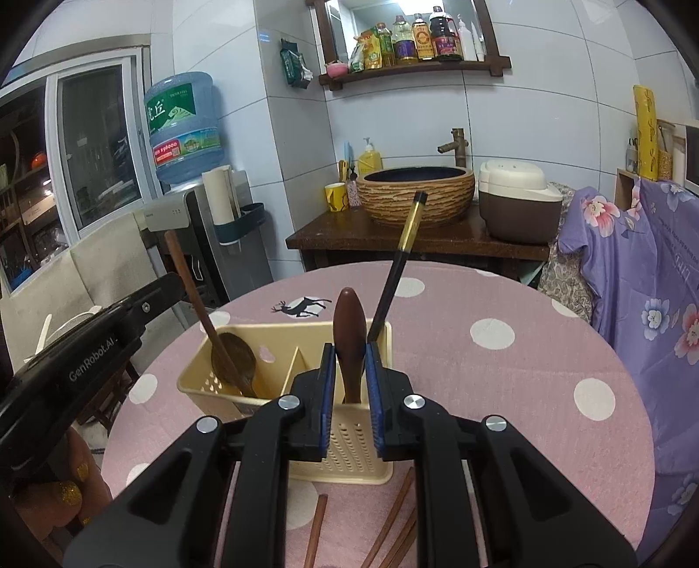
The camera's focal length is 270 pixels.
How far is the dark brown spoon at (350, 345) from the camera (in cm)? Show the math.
Physical size ≈ 1.4 cm
Edges: (334, 345), (365, 345)
Size in pixels = 365 - 334 = 31 px
Depth = focal length * physical size / size in pixels = 270 * 1.4 / 31 = 12.2 cm
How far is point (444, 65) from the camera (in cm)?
68.3
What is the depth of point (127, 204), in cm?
74.4
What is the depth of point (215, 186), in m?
0.660
